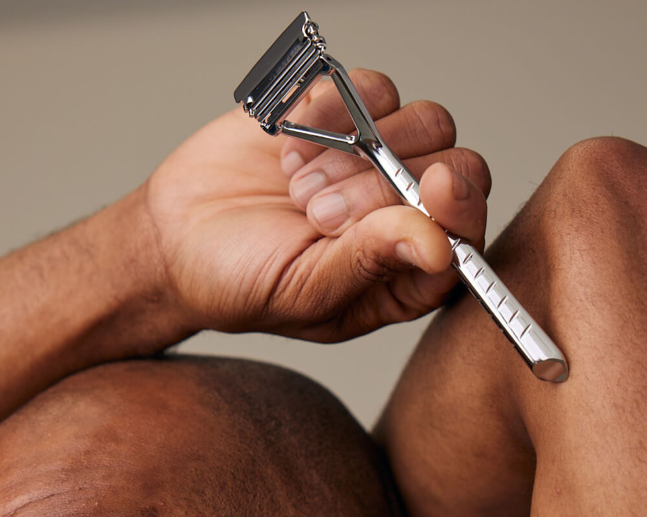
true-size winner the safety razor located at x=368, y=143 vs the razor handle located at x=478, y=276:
The safety razor.
